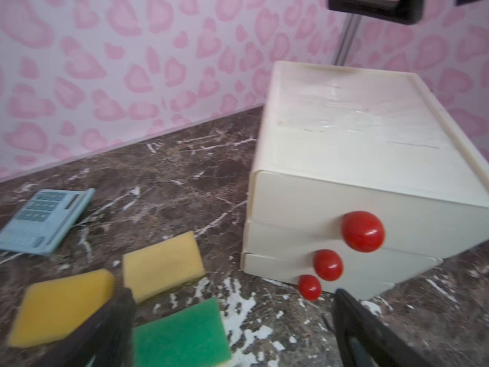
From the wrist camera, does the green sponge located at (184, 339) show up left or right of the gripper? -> left
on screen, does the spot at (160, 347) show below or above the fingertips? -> below
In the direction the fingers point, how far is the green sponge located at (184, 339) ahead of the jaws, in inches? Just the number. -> 3.3
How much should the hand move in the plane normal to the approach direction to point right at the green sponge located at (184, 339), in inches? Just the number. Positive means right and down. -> (-2.3, 7.6)
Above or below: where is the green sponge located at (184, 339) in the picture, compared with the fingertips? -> below
